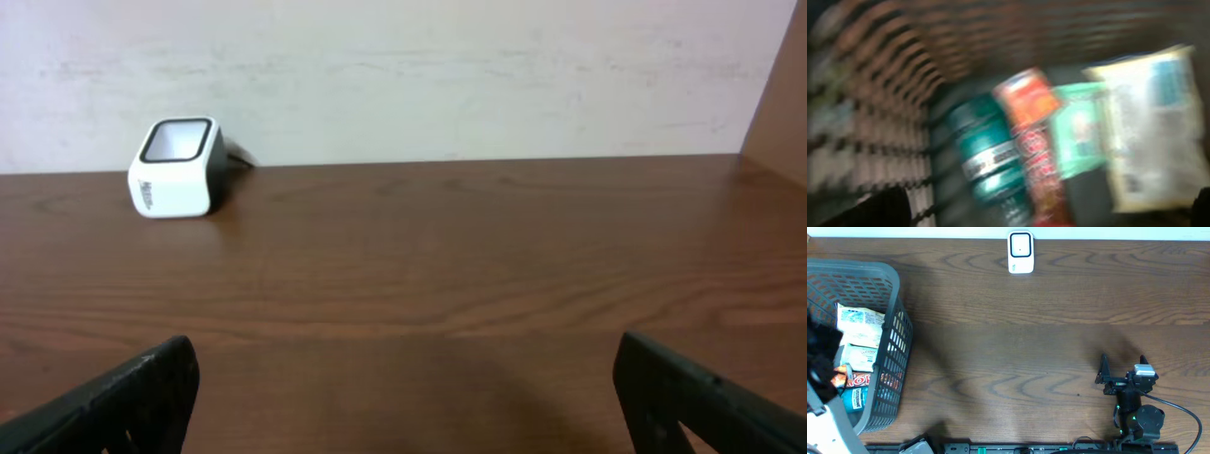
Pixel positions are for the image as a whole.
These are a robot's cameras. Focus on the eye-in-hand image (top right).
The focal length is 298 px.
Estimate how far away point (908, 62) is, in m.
0.318
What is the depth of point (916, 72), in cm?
33.9
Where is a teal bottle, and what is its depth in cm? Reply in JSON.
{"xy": [983, 158], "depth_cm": 37.7}
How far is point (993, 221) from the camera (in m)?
0.379
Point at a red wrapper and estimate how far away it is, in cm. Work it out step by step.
Location: (1033, 149)
Edges: (1028, 187), (1060, 177)
Span in pixels = sqrt((1060 - 1028)^2 + (187 - 177)^2) = 34 px
Real span: about 4.4 cm
Distance = focal length * real span / span in pixels = 298 * 4.4 / 34 = 38.6 cm
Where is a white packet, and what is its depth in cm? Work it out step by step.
Location: (1152, 132)
Edges: (1139, 57), (1169, 208)
Span in pixels = sqrt((1169 - 1139)^2 + (208 - 57)^2) = 154 px
Real span: about 20.7 cm
Distance = focal length * real span / span in pixels = 298 * 20.7 / 154 = 40.1 cm
